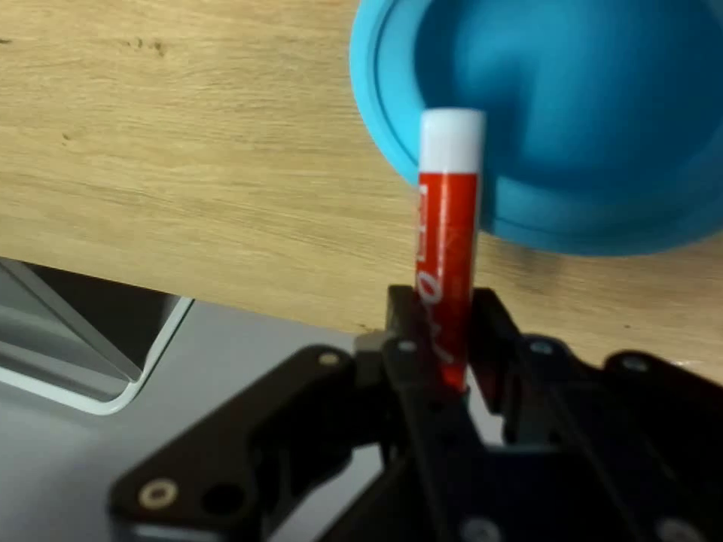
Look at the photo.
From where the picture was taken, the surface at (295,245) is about 0.380 m away.
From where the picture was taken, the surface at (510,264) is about 0.316 m away.
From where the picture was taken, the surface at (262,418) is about 0.099 m away.
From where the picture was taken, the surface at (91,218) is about 0.448 m away.
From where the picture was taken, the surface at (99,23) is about 0.272 m away.
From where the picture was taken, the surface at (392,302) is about 0.159 m away.
